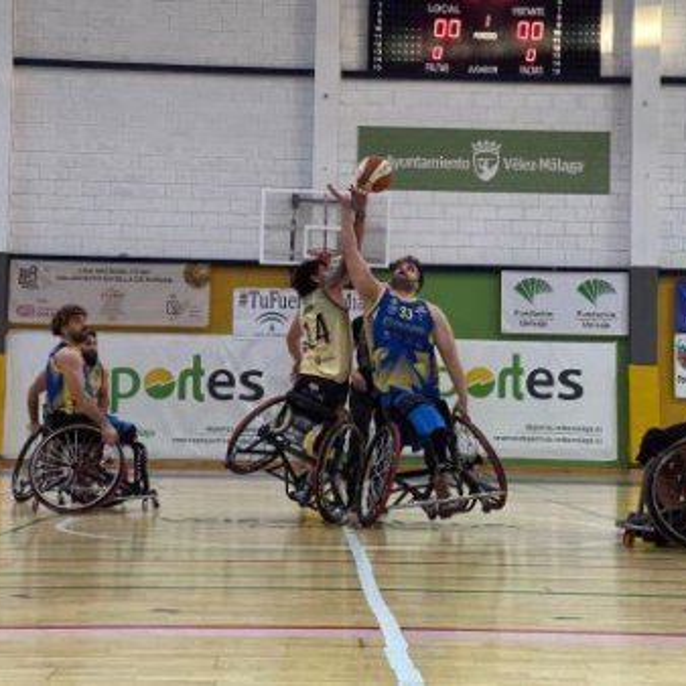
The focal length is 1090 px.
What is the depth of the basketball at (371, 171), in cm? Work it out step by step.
Edges: (373, 154), (373, 192)
Actual size ≈ 19.4 cm
Size in the image = 192 - 154 = 38 px
Depth = focal length × actual size / size in the image = 1090 × 19.4 / 38 = 556.5 cm
